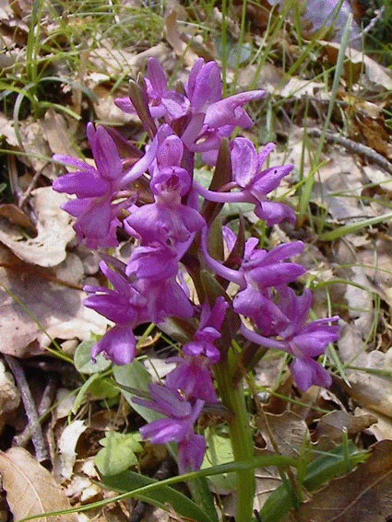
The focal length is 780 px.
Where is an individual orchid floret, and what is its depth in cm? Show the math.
Pixel: (99, 188)
Edge pixels: (88, 246), (108, 133)
Size in pixels = sqrt((108 - 88)**2 + (246 - 133)**2) = 115 px
True size ~ 2.0 cm
Depth = focal length * true size / size in pixels = 780 * 2.0 / 115 = 13.6 cm
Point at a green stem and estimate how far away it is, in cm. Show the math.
Pixel: (238, 437)
Edge pixels: (225, 362), (249, 520)
Size in pixels = sqrt((249 - 225)**2 + (520 - 362)**2) = 160 px
True size ~ 3.2 cm
Depth = focal length * true size / size in pixels = 780 * 3.2 / 160 = 15.6 cm
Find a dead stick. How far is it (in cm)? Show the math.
Pixel: (29, 409)
Edge pixels: (11, 355), (45, 460)
Size in pixels = sqrt((45 - 11)**2 + (460 - 355)**2) = 110 px
True size ~ 2.6 cm
Depth = focal length * true size / size in pixels = 780 * 2.6 / 110 = 18.4 cm
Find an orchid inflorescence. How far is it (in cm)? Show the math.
Pixel: (190, 246)
Edge pixels: (153, 58), (197, 467)
Size in pixels = sqrt((197 - 153)**2 + (467 - 58)**2) = 411 px
True size ~ 7.5 cm
Depth = focal length * true size / size in pixels = 780 * 7.5 / 411 = 14.2 cm
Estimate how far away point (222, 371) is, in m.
0.153
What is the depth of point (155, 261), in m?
0.136
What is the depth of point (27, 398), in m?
0.188
